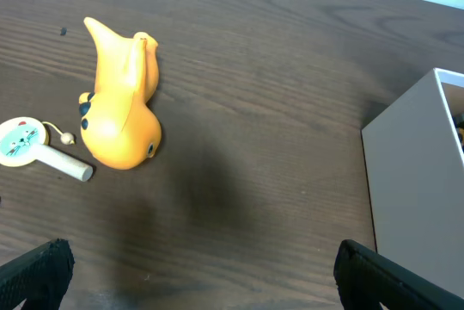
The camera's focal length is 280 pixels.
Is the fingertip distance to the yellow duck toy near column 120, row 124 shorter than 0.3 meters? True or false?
True.

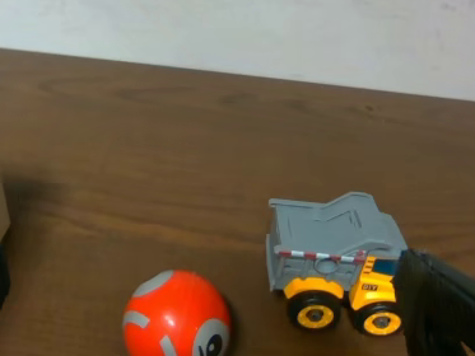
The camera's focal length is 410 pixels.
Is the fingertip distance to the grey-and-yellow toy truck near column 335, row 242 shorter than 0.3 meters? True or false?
True.

